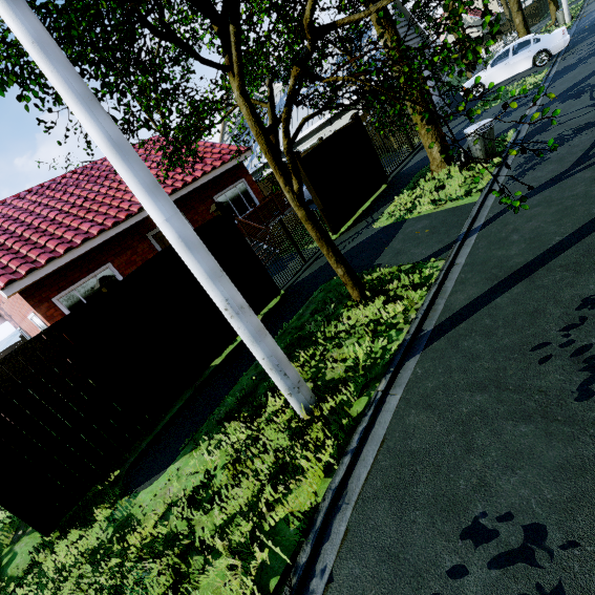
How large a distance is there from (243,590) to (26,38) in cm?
481

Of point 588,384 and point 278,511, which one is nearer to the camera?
point 588,384

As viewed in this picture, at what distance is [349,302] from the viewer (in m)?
6.06

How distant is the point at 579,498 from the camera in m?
2.17

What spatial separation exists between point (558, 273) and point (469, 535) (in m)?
3.26

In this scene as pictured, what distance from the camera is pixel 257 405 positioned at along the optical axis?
497 cm

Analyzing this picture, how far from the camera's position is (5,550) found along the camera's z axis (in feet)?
17.0

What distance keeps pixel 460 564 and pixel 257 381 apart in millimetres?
3823

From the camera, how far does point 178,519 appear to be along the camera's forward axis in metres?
3.91

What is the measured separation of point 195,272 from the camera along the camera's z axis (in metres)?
3.41

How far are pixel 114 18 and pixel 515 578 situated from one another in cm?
571

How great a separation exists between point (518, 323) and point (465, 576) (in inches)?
102

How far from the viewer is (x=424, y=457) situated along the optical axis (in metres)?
3.00

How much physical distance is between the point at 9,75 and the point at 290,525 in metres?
4.74

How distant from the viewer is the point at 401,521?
8.65 ft

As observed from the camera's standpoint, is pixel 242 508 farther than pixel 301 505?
Yes

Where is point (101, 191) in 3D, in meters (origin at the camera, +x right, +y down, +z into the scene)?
(-7.42, -3.98, 12.82)

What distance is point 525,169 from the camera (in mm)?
7257

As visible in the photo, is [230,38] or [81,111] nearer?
[81,111]

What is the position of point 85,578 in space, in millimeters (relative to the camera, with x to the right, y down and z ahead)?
(-2494, 3312, 3790)

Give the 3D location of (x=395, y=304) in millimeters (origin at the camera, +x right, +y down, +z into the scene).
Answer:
(1564, 127, 5395)

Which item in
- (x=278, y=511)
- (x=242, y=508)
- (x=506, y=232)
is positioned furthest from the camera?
(x=506, y=232)

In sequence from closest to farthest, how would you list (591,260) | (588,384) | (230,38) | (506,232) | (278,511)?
(588,384), (278,511), (591,260), (230,38), (506,232)
